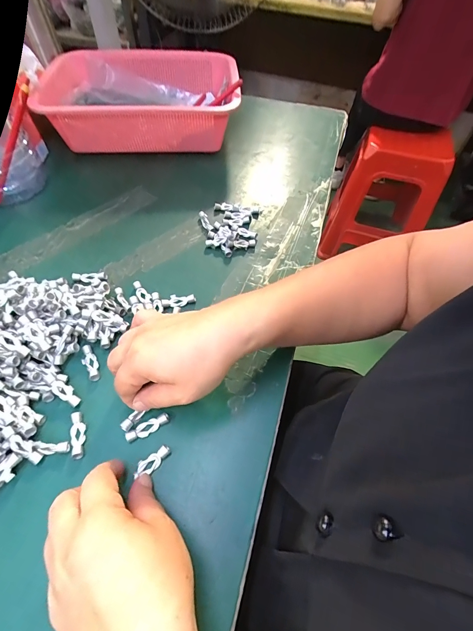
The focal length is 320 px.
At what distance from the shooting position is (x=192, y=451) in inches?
10.48

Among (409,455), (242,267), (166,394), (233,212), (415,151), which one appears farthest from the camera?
(415,151)

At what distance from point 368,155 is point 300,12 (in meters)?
0.49

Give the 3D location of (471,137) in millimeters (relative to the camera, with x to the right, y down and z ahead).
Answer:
(1574, -1194, 2112)

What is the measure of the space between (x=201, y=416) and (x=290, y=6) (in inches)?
50.40

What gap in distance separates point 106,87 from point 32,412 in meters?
0.55

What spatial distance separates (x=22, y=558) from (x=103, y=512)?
11.0 cm

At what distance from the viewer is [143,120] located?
45.6 centimetres

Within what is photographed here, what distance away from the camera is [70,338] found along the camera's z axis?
31.1 cm

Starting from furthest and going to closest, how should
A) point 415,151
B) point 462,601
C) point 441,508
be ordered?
point 415,151, point 441,508, point 462,601

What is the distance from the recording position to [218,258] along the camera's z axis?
393 mm

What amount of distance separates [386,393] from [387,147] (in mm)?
1144

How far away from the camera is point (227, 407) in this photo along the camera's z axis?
0.947 feet

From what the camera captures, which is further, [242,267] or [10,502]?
[242,267]

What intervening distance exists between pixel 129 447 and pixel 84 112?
453 millimetres

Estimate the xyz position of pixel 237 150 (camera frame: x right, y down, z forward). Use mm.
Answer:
(1, -288, 551)

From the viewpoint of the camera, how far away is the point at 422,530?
0.437ft

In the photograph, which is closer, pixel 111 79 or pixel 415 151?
pixel 111 79

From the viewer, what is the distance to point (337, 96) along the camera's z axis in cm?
197.4

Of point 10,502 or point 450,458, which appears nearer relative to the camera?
point 450,458

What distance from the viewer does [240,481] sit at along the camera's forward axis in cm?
25.5

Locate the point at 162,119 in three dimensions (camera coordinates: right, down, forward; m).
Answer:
(-0.107, -0.280, 0.452)

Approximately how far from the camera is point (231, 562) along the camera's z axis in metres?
0.22
